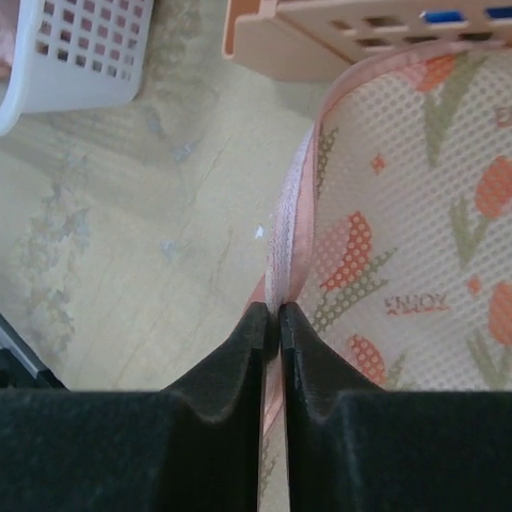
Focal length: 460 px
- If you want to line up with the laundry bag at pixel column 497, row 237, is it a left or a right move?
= right
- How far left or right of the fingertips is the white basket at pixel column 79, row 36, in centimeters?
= left by 11.4
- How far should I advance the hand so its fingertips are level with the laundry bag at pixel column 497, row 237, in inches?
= 1.3
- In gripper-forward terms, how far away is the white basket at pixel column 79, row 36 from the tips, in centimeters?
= 18.8
